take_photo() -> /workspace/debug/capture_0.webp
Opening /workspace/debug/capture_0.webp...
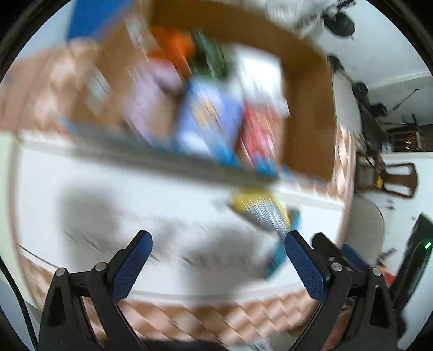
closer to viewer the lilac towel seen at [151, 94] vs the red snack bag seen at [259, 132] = lilac towel
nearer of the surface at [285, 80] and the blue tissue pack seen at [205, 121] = blue tissue pack seen at [205, 121]
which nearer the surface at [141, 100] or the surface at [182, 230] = surface at [141, 100]
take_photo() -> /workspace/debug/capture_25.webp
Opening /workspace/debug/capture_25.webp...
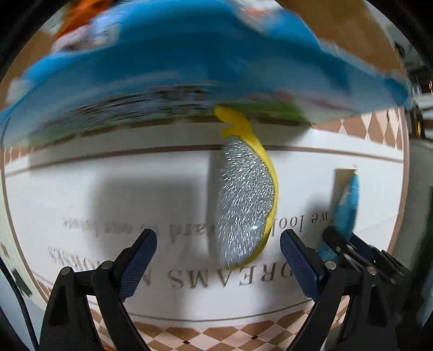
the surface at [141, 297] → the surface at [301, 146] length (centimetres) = 24
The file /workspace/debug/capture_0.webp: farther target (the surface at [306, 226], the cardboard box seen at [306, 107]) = surface at [306, 226]
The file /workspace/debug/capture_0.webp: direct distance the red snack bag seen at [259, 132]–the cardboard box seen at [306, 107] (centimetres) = 12
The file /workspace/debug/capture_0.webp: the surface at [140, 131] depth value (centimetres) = 18
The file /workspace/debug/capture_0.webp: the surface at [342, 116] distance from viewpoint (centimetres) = 141
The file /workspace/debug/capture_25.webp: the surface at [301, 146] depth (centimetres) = 13
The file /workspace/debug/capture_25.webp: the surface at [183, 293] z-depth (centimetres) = 15
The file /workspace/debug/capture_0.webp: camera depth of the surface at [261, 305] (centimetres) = 30
